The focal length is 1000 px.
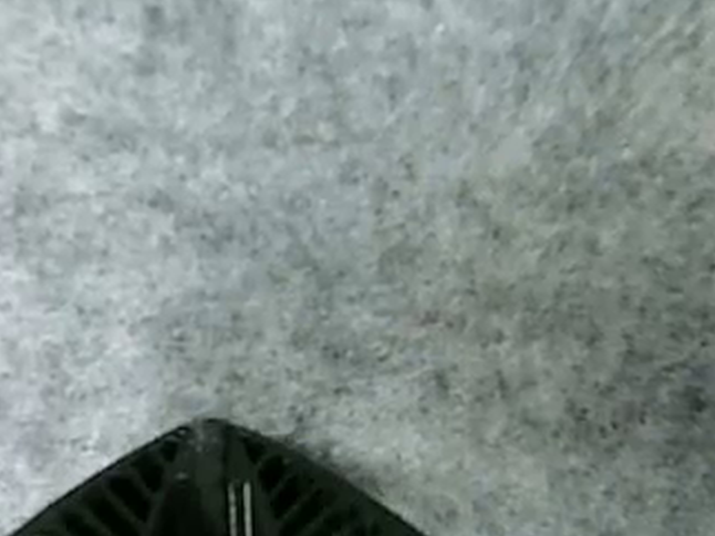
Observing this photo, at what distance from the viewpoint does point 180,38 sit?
0.10m

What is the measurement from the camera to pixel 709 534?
12.2 centimetres

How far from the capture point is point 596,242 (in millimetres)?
110

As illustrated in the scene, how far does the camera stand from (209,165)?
10.4 centimetres

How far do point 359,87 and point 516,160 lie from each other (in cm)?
1.8

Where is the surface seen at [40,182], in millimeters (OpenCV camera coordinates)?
(-33, -9, 103)

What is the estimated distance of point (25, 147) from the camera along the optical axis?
0.10m

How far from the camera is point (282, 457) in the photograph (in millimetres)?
110

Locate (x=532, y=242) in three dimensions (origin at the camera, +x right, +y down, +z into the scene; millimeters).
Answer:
(19, -3, 109)

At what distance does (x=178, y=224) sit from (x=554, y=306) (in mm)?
42

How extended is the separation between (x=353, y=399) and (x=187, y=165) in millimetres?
32

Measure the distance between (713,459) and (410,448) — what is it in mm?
35

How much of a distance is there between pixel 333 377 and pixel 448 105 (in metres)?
0.03

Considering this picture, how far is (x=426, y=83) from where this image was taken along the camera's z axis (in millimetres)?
103

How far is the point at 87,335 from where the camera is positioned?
109 millimetres

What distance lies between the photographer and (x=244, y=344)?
0.362 feet

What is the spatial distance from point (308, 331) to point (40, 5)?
0.04m

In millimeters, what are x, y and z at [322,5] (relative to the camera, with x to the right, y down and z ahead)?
(-4, -26, 100)
